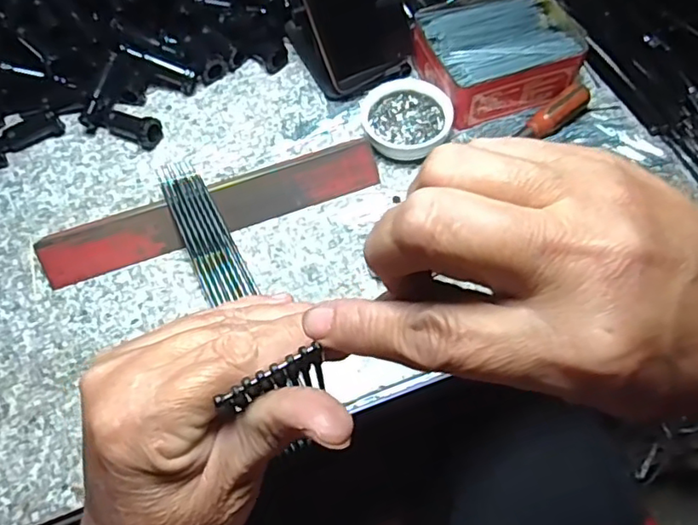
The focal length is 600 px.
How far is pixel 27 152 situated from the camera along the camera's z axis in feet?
1.693

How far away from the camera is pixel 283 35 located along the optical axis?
22.27 inches

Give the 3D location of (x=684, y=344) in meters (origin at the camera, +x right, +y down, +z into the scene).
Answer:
(0.083, 0.020, 0.148)

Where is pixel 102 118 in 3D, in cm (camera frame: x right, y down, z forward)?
(-21.2, -12.3, 51.5)

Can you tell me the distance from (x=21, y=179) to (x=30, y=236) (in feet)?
0.199

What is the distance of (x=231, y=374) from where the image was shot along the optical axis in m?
0.184

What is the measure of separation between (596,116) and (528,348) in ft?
1.413

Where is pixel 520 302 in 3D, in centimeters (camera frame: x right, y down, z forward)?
(4.3, 1.0, 15.1)

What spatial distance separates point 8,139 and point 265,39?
23.6 cm

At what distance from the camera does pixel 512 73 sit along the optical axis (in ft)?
1.575

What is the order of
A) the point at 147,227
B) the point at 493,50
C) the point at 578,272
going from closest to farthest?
the point at 578,272 < the point at 147,227 < the point at 493,50

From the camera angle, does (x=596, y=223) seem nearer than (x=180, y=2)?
Yes

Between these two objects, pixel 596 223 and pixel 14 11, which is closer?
pixel 596 223

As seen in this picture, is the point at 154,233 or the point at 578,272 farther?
the point at 154,233

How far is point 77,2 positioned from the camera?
53.2cm

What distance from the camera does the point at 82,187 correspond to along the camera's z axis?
49.6 cm

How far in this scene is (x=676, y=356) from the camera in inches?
5.78

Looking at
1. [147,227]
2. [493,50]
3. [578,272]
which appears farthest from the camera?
[493,50]

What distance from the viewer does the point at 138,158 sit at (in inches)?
20.00

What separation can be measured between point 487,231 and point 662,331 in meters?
0.048

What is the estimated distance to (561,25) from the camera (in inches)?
20.45

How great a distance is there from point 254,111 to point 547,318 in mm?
433

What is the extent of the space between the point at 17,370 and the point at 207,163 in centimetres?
21.2
